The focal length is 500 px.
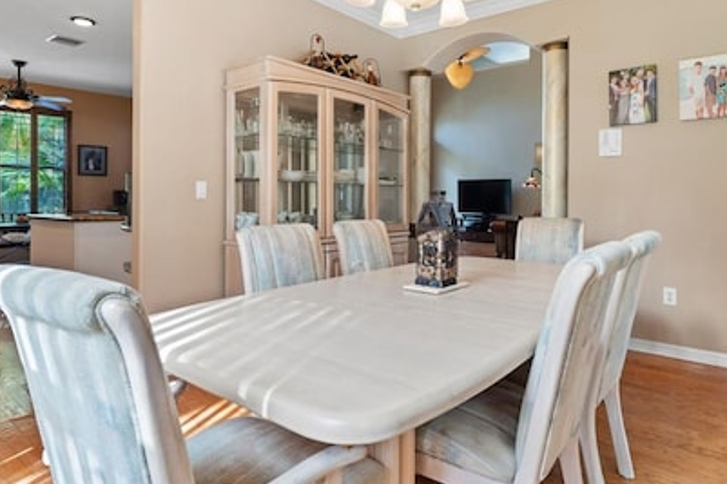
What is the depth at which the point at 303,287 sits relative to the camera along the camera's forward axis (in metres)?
1.87

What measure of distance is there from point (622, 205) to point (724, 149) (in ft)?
2.17

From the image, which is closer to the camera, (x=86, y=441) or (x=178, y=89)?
(x=86, y=441)

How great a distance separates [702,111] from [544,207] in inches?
47.8

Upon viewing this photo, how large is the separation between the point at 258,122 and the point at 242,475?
88.1 inches

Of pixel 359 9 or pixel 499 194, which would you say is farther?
pixel 499 194

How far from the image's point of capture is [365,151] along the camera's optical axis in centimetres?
357

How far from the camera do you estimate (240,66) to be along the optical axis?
3043 mm

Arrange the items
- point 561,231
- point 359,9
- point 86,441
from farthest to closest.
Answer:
point 359,9 > point 561,231 > point 86,441

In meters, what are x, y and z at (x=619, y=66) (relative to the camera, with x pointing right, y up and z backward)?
(1.72, 1.18, -3.18)

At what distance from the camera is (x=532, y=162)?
729 cm

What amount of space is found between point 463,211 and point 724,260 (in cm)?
491

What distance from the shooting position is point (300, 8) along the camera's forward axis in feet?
11.4

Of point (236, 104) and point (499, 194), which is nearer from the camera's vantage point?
point (236, 104)

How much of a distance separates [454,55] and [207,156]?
2.51 meters

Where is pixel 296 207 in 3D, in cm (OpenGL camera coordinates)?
(-41, 23, -314)

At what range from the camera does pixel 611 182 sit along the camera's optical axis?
328 centimetres

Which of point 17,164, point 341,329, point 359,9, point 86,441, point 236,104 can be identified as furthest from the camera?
point 17,164

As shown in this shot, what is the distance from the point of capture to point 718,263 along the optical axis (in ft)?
9.54

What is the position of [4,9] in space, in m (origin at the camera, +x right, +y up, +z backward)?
(-2.93, 1.92, -4.17)

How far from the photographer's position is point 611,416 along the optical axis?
5.94 ft

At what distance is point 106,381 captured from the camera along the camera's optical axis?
0.74 meters

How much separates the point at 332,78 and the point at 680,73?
2.19m
